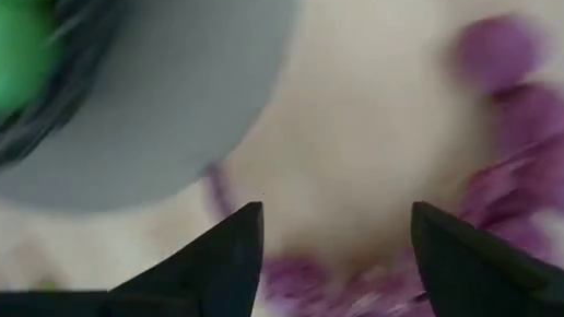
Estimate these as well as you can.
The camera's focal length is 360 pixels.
1. Give the depth of the purple grapes at 518,175 relative to the camera. I need it in cm. Roughly is fine. Format: JSON
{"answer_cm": 19}
2. Give the depth of point 224,236 relative to the camera. I need it in cm. Roughly is fine. Format: JSON
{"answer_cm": 8}
3. Give the depth of point 102,169 relative to the camera. I need it in cm. Roughly is fine. Format: JSON
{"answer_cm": 29}
4. Give the depth of point 420,168 relative to the camera. I need it in cm. Roughly is fine. Format: JSON
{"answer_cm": 25}
5. Give the depth of point 544,199 relative to the camera. I need it in cm. Roughly is fine. Format: JSON
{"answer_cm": 18}
6. Give the depth of point 4,174 relative to the camera. I need it in cm. Roughly is fine. Format: JSON
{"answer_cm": 30}
7. how far is point 420,168 from the purple grapes at 518,175 in real life
I need it in cm. Roughly is fine. Format: JSON
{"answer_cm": 7}
8. please estimate depth for point 302,66
I need it in cm. Roughly is fine. Format: JSON
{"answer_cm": 25}
